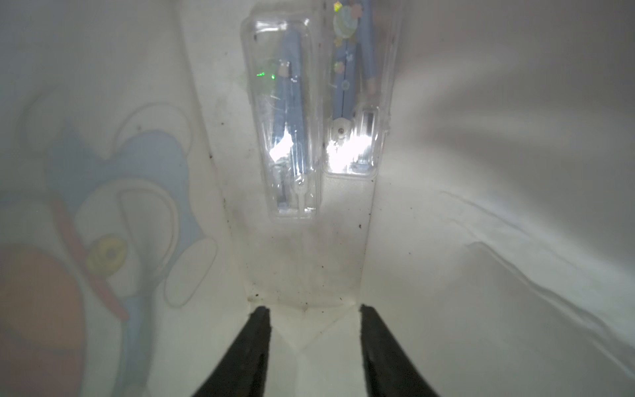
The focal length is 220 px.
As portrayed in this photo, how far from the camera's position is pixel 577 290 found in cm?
11.6

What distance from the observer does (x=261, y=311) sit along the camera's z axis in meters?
0.092

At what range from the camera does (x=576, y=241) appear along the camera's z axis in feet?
0.362
